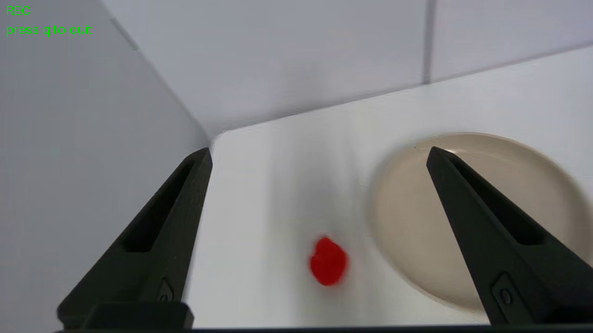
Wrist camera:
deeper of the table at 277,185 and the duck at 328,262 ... table
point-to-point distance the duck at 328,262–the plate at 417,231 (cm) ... 11.1
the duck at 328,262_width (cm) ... 4.6
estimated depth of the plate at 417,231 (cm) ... 34.9
